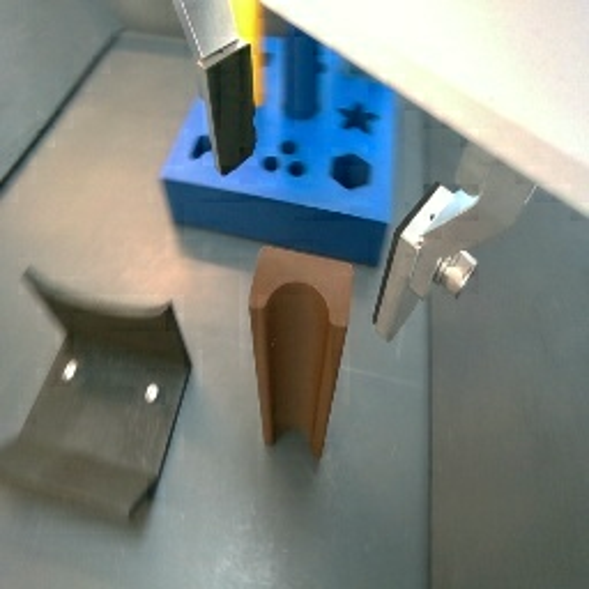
Give the 3D distance separating the spot at pixel 240,136 and the spot at pixel 378,495. (Unit: meters)
Around 0.225 metres.
Give the 3D distance separating the spot at pixel 263,459 and the spot at pixel 569,410. (Unit: meters)
Somewhere around 0.210 metres.
checking depth order, the spot at pixel 240,136 or the spot at pixel 378,495 nearer the camera?
The spot at pixel 240,136 is in front.
Give me the range from the camera to the spot at pixel 164,355. (Unit: meters)
The camera is 0.307 metres from the spot at pixel 164,355.
0.12 metres: is the spot at pixel 569,410 farther than that from the camera? Answer yes or no.
yes
At what distance from the camera does the spot at pixel 309,281 appear? (Unit: meters)
Estimated at 0.175 metres.
Is the spot at pixel 263,459 set back farther from the camera than the spot at pixel 544,562? Answer yes or no.
yes
The spot at pixel 164,355 to the spot at pixel 544,562, how far? (Unit: meters)
It's about 0.282 metres.
